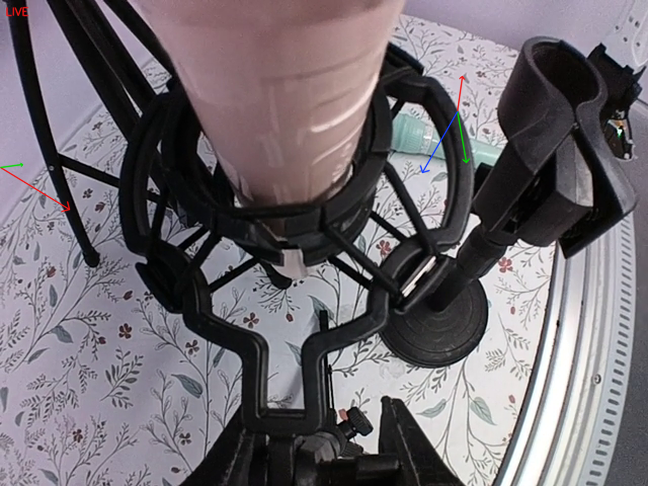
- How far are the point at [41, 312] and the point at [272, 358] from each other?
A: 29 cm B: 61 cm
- A
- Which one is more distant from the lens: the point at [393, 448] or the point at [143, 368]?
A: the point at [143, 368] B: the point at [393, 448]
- A
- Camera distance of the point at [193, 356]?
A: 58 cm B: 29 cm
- B
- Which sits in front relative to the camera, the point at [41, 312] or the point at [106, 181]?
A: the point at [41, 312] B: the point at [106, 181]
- B
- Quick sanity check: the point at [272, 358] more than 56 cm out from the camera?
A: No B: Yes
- A
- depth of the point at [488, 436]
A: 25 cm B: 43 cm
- A
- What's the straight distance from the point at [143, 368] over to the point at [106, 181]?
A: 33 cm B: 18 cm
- B
